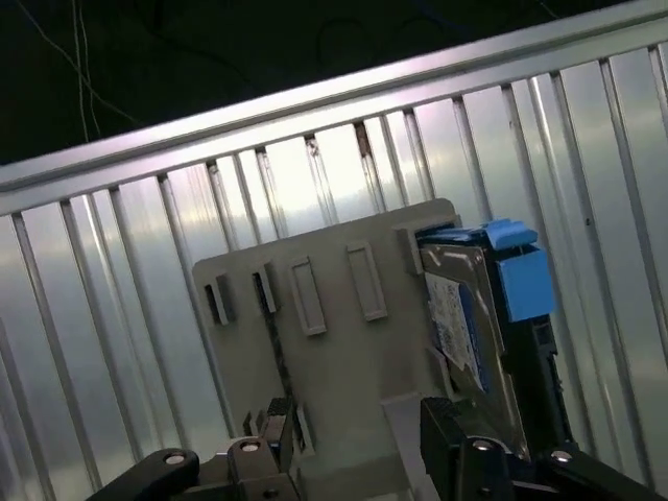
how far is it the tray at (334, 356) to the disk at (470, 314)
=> About 14.2 cm.
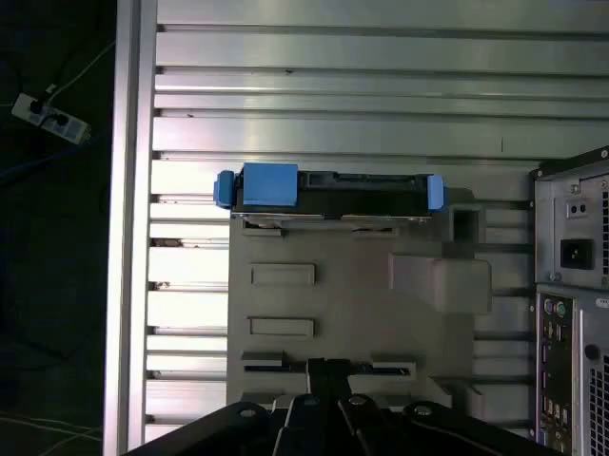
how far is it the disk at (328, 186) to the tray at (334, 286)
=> About 16.1 cm.
